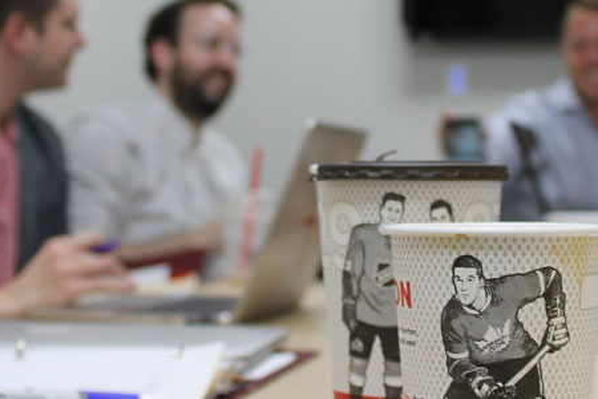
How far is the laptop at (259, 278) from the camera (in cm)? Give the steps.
Opposite edges: (79, 320), (357, 128)
True size ≈ 31.9 cm
Apparent size = √((357 - 79)² + (320 - 128)²) = 338 px
Focal length ≈ 1070 px
Depth = focal length · true size / apparent size = 1070 · 31.9 / 338 = 101.0 cm
